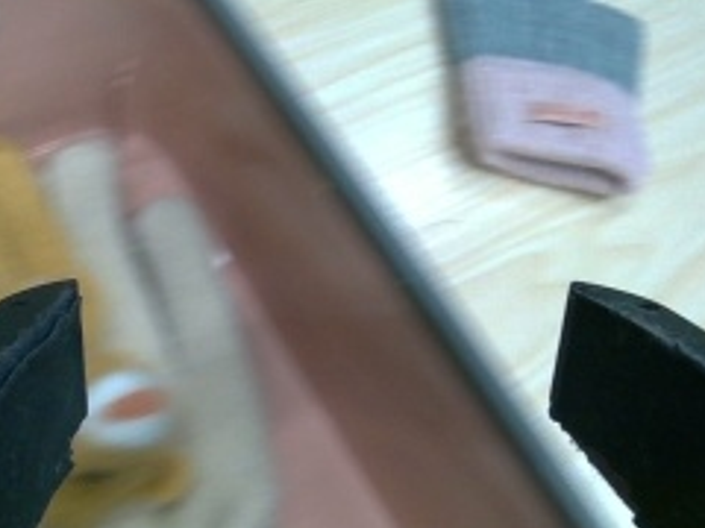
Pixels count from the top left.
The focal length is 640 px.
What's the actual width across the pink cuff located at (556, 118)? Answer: Approx. 76 millimeters
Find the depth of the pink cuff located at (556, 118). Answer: Approx. 266 millimeters
